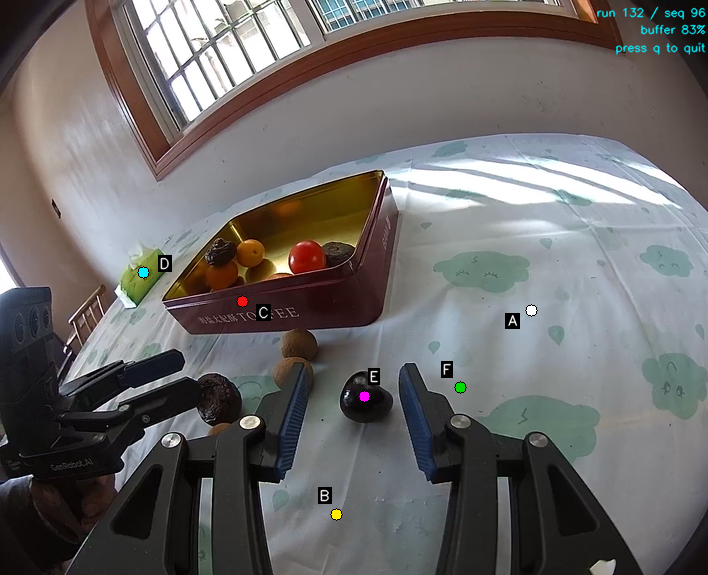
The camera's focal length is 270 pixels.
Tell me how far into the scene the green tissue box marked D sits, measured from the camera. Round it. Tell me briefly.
0.45 m, roughly.
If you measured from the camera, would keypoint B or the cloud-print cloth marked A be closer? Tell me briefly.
The nearer one is keypoint B.
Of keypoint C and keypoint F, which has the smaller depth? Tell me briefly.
Keypoint F, by the look of it.
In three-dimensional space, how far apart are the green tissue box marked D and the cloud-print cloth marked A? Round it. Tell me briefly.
About 0.64 m apart.
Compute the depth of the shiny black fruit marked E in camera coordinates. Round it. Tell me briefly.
0.13 m.
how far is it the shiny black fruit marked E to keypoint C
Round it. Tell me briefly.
Straight line: 0.12 m.
